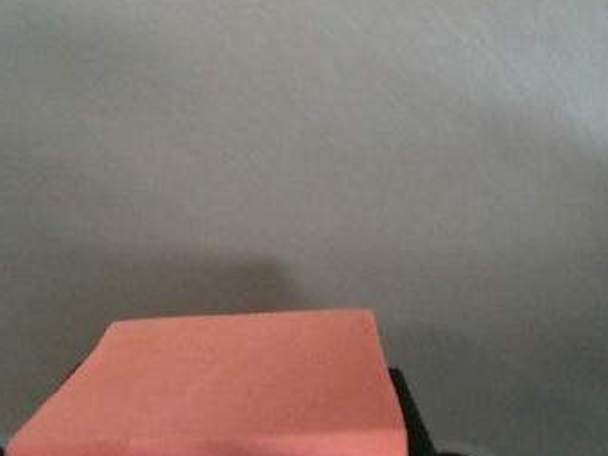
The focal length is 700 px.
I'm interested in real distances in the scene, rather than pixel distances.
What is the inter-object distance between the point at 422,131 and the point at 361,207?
28 mm

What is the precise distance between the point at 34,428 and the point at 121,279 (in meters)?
0.09

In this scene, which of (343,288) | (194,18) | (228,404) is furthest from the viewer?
(343,288)

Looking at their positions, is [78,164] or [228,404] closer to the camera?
[228,404]

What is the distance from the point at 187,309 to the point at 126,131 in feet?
0.18

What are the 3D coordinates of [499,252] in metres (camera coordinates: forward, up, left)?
(0.209, -0.007, -0.057)

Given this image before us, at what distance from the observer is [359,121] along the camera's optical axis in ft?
0.65

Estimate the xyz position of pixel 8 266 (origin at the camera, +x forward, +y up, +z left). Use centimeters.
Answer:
(19.8, -1.1, 8.5)

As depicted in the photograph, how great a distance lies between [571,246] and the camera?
8.27 inches

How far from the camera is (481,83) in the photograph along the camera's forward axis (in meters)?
0.20

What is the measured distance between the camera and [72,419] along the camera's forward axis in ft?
0.36

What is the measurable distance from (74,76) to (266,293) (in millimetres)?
82

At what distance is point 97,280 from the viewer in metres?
0.20

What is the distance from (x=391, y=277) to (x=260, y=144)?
2.16 inches

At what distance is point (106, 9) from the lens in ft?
0.60

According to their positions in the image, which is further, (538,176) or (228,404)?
(538,176)

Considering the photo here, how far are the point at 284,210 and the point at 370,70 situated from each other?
0.05m

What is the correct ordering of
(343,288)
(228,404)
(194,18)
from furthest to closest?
(343,288), (194,18), (228,404)

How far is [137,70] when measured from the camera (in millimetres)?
189

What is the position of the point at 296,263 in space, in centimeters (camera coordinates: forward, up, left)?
(20.4, -1.0, 0.2)

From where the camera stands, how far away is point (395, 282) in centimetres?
20.8

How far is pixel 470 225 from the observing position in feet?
0.68

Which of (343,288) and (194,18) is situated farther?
(343,288)
